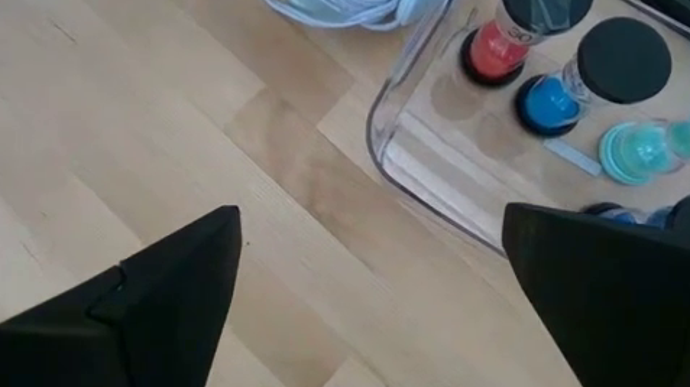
- Would moving the gripper 30cm in its pointing direction leave it still before the small hourglass at (616,74)?
a. Yes
b. No
- b
- Align with the small hourglass at (616,74): left or right?
a. right
b. left
- a
